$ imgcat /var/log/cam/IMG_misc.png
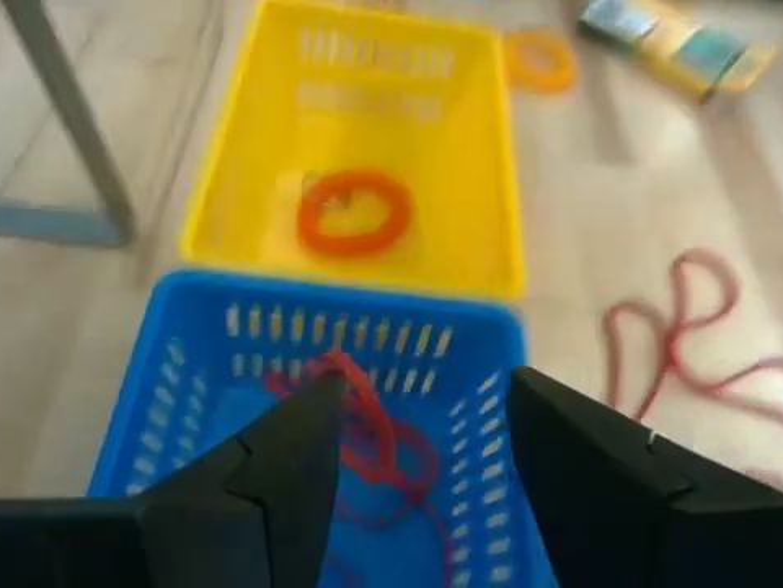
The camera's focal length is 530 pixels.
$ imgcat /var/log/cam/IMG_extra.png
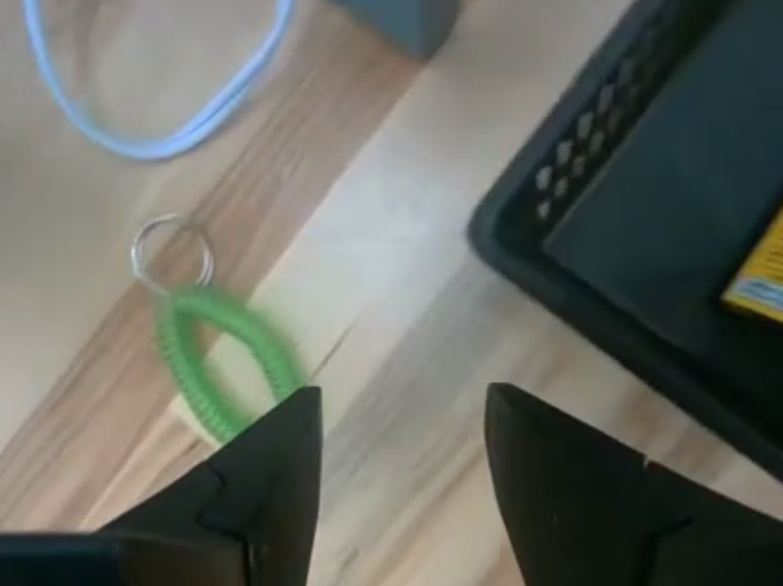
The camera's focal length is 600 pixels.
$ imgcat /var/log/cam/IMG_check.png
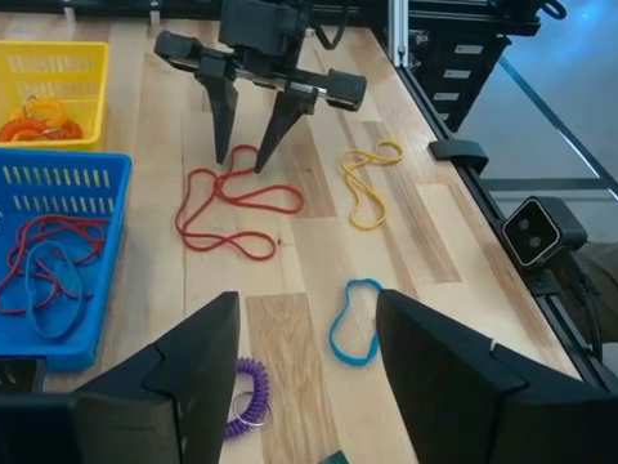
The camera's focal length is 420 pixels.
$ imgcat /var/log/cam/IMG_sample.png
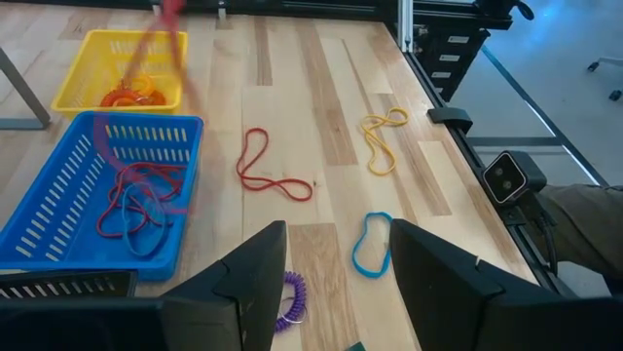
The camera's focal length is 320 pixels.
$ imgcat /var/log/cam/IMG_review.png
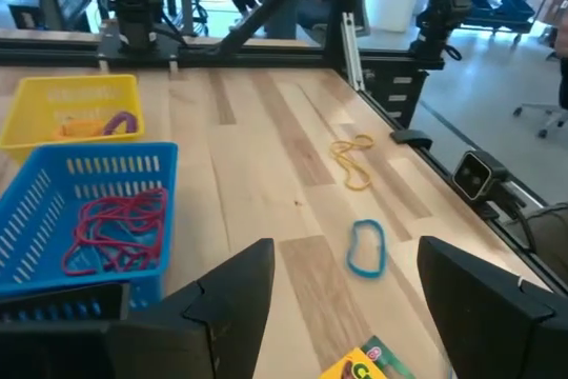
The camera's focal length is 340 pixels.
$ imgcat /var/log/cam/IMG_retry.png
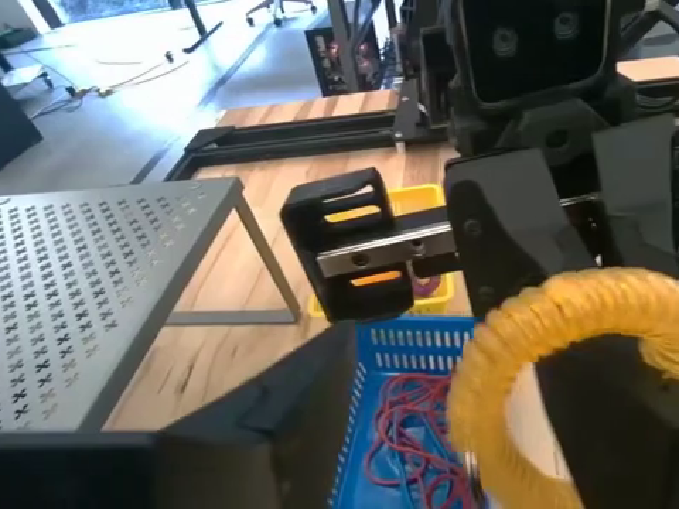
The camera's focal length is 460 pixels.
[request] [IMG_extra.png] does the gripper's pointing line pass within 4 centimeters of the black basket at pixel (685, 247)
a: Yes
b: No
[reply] b: No
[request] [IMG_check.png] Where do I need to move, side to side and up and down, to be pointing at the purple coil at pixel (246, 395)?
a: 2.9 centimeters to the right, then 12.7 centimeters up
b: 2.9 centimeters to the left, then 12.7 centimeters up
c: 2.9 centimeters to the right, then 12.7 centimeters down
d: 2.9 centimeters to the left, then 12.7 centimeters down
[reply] d: 2.9 centimeters to the left, then 12.7 centimeters down
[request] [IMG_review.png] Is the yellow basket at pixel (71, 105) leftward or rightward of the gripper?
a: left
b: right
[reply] a: left
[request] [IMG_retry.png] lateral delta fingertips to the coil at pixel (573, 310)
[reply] 1.8 centimeters to the right.
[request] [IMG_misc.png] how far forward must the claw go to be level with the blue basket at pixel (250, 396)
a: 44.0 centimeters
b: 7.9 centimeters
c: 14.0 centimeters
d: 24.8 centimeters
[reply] b: 7.9 centimeters
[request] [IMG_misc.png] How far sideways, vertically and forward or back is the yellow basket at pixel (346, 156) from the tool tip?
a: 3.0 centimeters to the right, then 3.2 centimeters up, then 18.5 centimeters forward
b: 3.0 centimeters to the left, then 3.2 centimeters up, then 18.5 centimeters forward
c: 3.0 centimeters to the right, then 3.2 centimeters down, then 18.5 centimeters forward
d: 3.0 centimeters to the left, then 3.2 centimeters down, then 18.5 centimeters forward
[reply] b: 3.0 centimeters to the left, then 3.2 centimeters up, then 18.5 centimeters forward
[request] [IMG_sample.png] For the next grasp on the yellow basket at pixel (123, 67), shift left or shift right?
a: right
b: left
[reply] b: left
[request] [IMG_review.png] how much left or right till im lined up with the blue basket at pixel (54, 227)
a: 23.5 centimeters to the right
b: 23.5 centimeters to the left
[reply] b: 23.5 centimeters to the left
